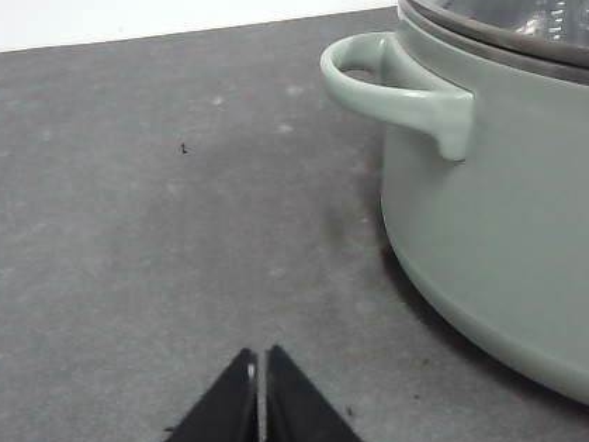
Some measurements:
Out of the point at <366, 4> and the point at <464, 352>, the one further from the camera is the point at <366, 4>.
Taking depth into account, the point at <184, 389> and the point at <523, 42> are 19.1 cm apart.
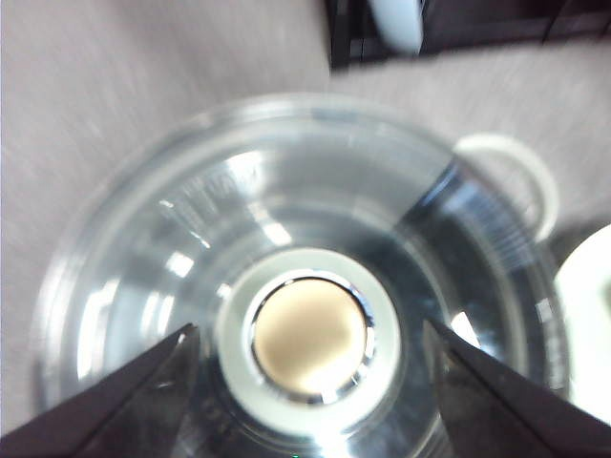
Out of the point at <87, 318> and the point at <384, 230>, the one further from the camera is the point at <384, 230>.
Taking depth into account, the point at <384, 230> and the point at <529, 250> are 10.3 cm apart.
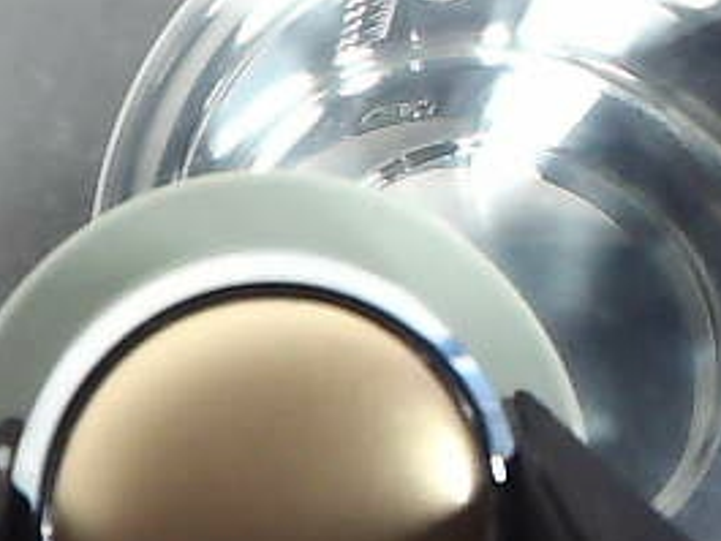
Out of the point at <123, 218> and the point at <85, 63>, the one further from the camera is the point at <85, 63>.
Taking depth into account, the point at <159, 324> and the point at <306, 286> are 1.4 cm apart.
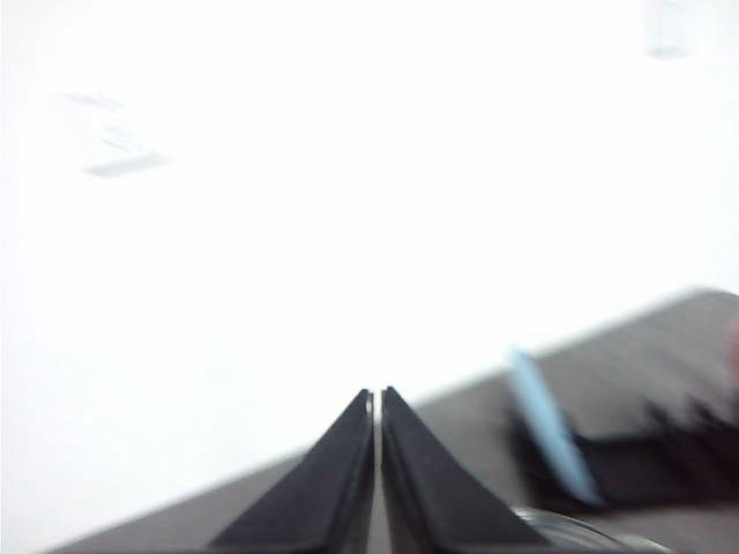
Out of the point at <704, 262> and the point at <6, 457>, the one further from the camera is the point at <704, 262>.
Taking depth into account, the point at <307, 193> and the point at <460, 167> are 24.8 cm apart.
